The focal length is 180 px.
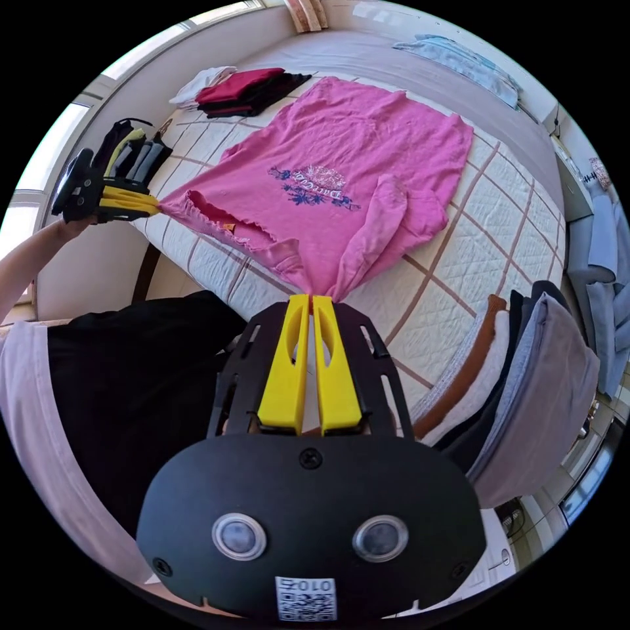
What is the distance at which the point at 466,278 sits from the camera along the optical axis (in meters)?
0.27

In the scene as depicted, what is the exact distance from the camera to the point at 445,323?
0.929ft

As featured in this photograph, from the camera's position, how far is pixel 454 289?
27.7cm
